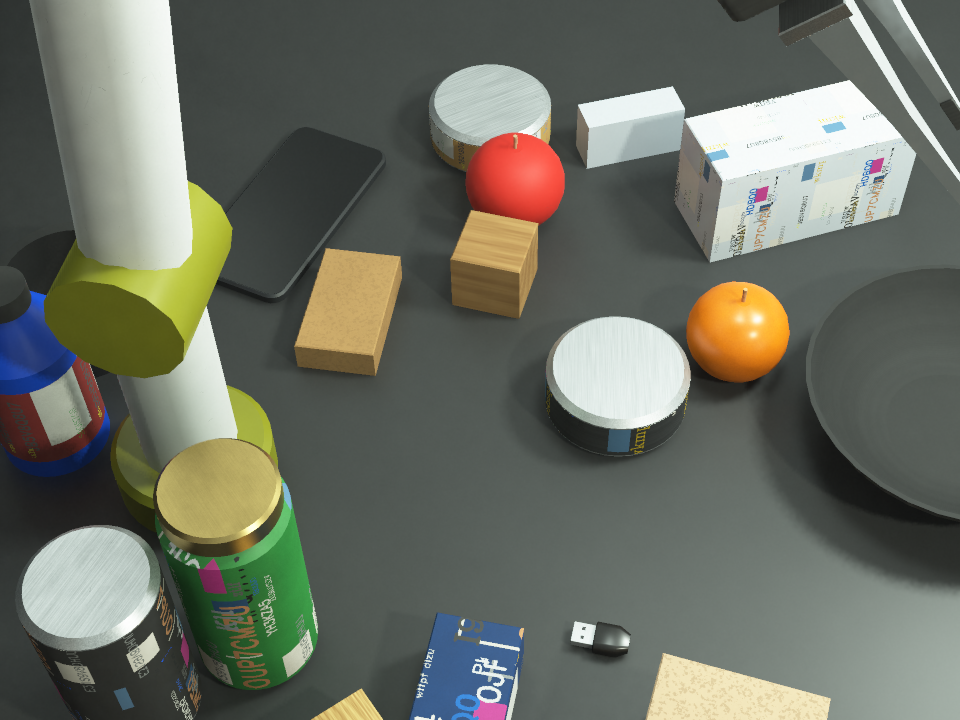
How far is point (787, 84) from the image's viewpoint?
41.36 inches

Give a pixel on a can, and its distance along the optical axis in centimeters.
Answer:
(616,386), 83.1 centimeters

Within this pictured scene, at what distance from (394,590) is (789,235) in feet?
1.185

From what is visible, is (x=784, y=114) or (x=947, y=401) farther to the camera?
(x=784, y=114)

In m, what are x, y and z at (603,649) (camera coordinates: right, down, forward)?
(0.065, 0.152, 0.755)

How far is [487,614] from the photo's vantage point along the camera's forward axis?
778 mm

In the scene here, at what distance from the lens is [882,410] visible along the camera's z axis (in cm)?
85.5

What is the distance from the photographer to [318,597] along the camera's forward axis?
2.580ft

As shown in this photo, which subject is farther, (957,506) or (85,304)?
(957,506)

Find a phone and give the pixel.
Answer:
[295,211]

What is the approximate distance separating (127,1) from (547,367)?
373 mm

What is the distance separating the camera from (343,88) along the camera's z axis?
3.464ft

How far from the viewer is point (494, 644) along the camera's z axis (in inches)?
28.62

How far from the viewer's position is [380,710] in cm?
74.4

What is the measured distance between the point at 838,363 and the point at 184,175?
0.413 m

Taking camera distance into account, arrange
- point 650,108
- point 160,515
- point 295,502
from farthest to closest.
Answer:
point 650,108, point 295,502, point 160,515

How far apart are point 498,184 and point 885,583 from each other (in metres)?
0.342

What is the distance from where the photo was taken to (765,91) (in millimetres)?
1046

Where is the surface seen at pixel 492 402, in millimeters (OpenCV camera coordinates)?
(8, 26, 869)
